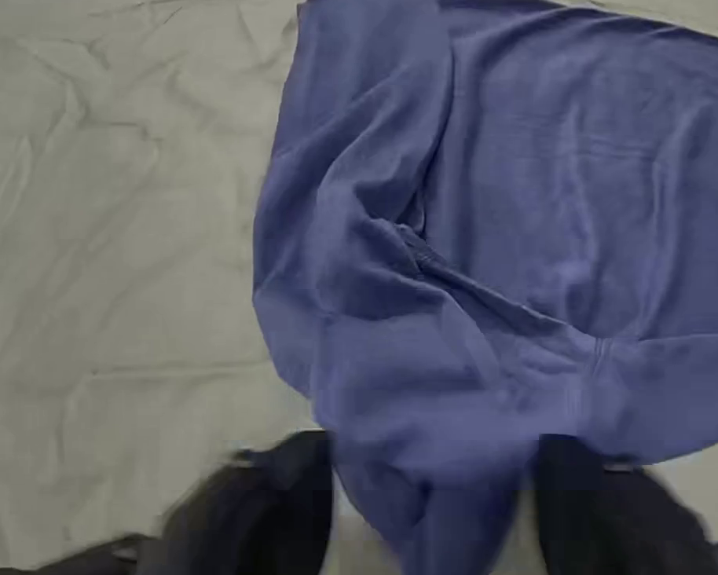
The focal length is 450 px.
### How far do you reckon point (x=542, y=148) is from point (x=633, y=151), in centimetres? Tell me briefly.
In the real scene, point (x=542, y=148) and point (x=633, y=151) are separated by 6.6 cm, point to point.

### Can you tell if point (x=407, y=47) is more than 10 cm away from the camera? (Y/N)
Y

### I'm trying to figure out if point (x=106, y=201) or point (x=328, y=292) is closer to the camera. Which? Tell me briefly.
In the depth comparison of point (x=106, y=201) and point (x=328, y=292), the closer one is point (x=328, y=292).

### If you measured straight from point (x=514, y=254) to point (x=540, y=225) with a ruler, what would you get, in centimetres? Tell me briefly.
The Euclidean distance from point (x=514, y=254) to point (x=540, y=225) measures 2.4 cm.

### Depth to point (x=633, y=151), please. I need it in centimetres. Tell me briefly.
Seen from the camera, point (x=633, y=151) lies at a depth of 23.4 cm.

